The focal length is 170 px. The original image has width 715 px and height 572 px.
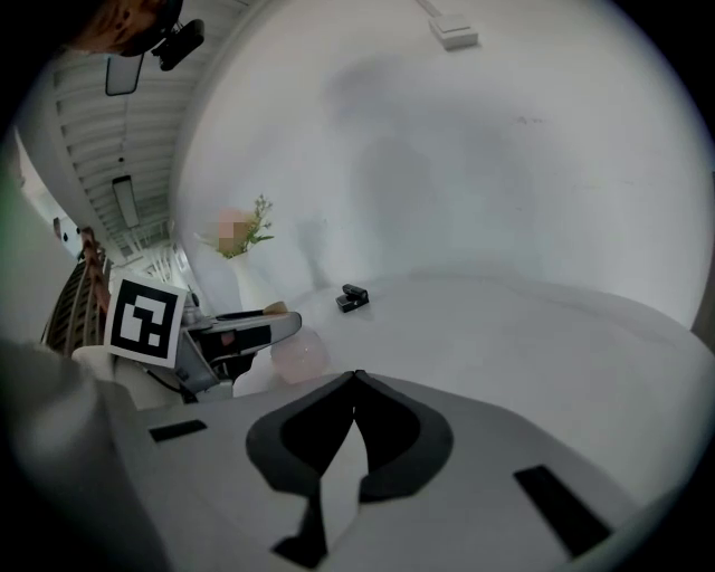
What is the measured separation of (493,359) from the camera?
144 mm

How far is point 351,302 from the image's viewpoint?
356 mm

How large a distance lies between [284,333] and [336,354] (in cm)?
9.5

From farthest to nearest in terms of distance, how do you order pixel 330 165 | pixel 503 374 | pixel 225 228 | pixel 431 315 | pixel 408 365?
pixel 330 165 > pixel 225 228 > pixel 431 315 > pixel 408 365 > pixel 503 374

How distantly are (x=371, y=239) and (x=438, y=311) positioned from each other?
276mm

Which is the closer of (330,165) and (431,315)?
(431,315)

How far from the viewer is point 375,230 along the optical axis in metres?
0.439

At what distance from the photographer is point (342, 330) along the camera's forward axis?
11.86 inches

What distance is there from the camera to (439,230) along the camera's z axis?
1.181ft

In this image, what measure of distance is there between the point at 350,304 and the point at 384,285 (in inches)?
5.01

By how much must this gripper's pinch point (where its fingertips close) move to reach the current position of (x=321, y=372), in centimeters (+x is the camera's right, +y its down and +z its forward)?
(-4.1, 6.3, 10.7)

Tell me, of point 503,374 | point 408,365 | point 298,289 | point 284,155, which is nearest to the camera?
point 503,374

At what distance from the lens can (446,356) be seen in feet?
0.572

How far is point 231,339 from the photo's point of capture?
13.7 cm

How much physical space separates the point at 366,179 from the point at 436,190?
174 millimetres

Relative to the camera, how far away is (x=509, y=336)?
15.8cm

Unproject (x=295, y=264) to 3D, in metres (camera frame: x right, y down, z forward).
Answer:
(-0.241, -0.094, 0.646)

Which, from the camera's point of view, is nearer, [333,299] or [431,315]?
[431,315]

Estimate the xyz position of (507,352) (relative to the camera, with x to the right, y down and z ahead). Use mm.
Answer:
(167, 71, 142)

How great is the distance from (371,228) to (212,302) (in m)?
2.151

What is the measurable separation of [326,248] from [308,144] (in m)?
0.333

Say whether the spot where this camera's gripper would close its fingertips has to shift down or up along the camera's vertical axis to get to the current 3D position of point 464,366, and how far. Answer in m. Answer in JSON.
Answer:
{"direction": "down", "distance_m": 0.032}

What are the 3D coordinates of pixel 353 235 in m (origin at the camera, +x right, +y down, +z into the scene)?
(-0.008, -0.153, 0.477)

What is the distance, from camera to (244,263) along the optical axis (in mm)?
378

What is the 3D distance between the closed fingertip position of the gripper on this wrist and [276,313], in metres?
0.128

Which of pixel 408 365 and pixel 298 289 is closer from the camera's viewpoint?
pixel 408 365

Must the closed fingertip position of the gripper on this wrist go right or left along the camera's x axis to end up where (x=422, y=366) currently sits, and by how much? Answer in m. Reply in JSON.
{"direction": "right", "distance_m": 0.083}
